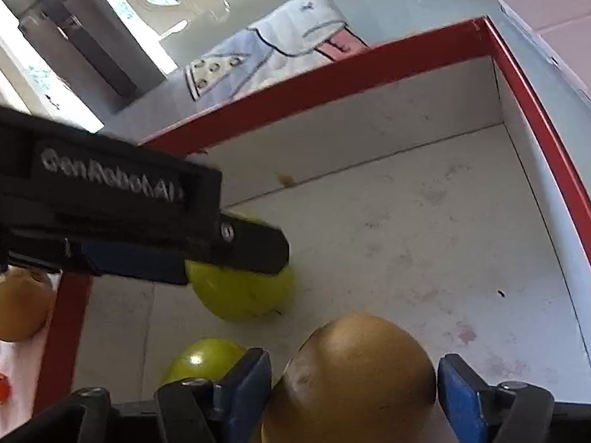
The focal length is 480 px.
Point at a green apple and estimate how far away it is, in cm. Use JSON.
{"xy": [233, 294], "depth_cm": 19.9}
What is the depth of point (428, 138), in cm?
24.4
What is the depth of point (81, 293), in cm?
20.5
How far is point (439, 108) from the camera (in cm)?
22.8
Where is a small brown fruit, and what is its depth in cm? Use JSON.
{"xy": [15, 306], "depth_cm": 26.7}
